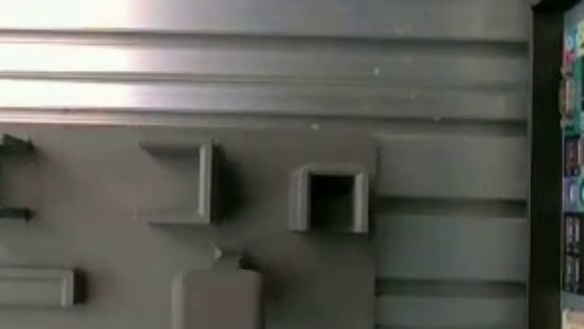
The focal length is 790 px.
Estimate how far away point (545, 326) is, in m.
0.367
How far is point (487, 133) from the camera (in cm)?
39.1
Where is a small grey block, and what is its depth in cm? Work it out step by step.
Pixel: (216, 302)
Endpoints: (173, 316), (262, 316)
Apparent size = 262 - 173 = 89 px
Physical size ≈ 2.8 cm
Distance = focal length * physical size / apparent size = 790 * 2.8 / 89 = 24.9 cm
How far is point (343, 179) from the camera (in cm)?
35.4
